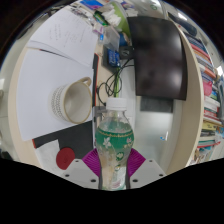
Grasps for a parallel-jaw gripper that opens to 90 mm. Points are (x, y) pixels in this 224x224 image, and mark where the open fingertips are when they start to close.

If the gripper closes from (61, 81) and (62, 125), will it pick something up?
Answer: Yes

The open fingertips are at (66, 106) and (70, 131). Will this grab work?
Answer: Yes

